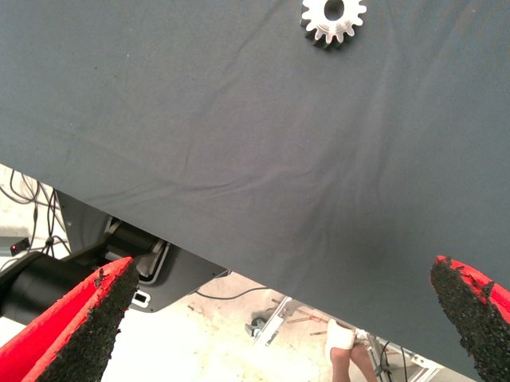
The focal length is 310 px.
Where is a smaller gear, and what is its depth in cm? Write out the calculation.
Pixel: (319, 25)
Edges: (301, 23), (362, 23)
Size in pixels = 362 − 301 = 61 px
Real size ≈ 5.3 cm
Distance = focal length × real size ÷ size in pixels = 310 × 5.3 ÷ 61 = 26.9 cm
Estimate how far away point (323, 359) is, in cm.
130.8
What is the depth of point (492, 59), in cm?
27.5
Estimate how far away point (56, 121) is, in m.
0.304
